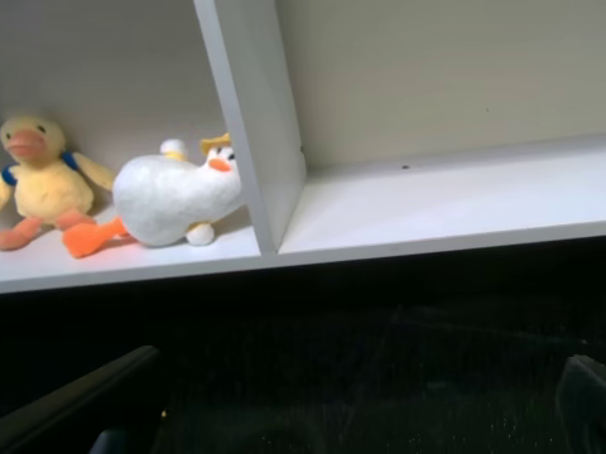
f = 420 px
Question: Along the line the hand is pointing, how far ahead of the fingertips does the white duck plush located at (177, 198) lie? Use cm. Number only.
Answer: 22.6

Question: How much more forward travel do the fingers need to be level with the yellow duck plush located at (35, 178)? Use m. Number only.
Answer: 0.293

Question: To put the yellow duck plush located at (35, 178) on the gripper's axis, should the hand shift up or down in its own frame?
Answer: down

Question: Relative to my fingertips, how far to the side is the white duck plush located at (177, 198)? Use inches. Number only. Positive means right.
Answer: -6.0

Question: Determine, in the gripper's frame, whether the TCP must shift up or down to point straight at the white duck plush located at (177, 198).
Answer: down

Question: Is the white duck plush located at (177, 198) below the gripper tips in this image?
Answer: no

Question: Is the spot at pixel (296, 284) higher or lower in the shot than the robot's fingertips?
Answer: higher

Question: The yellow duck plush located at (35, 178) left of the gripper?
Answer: yes

